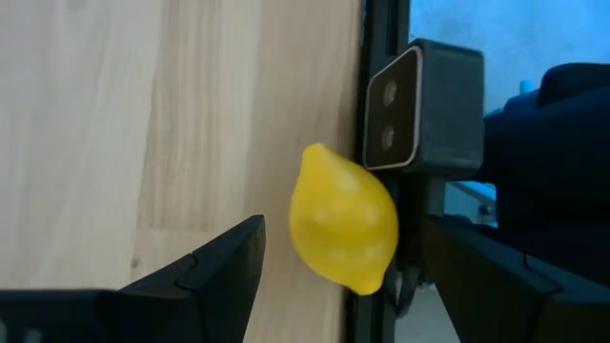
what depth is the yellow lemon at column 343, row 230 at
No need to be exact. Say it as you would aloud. four inches
